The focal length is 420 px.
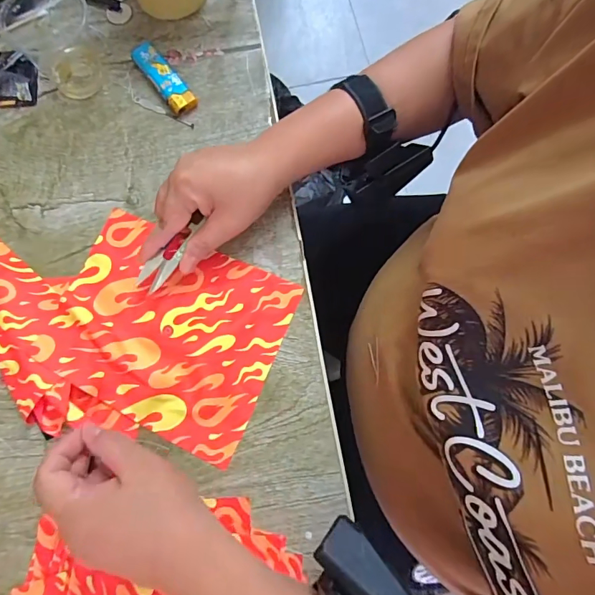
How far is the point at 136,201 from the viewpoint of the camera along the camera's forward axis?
346mm

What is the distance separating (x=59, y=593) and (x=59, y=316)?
0.20m

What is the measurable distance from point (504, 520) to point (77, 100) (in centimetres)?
43.5

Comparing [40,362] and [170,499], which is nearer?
[170,499]

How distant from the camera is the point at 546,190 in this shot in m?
0.21

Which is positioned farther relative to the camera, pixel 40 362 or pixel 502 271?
pixel 40 362

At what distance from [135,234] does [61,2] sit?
0.833ft

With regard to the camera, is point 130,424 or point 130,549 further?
point 130,424

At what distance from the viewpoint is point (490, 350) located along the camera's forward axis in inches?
9.18

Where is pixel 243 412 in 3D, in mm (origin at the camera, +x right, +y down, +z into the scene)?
(-46, 88, 335)

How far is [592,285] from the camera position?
0.20 m

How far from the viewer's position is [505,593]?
0.22 meters

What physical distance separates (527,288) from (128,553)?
25.3cm

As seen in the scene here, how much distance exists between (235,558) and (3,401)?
0.22 m

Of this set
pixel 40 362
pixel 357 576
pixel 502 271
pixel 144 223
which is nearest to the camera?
pixel 502 271

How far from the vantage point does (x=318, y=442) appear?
33.9 cm

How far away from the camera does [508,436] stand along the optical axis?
0.23 metres

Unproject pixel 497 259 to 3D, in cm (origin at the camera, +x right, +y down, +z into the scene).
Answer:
(9.8, -2.1, 22.5)

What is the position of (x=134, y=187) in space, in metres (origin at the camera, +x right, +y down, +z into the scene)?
(-0.146, -0.099, 0.348)

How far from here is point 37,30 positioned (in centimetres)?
35.8

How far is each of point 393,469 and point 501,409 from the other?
5.16 inches

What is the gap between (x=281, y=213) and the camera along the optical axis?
360mm

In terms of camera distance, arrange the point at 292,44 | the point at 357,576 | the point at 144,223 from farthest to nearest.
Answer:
the point at 292,44
the point at 144,223
the point at 357,576
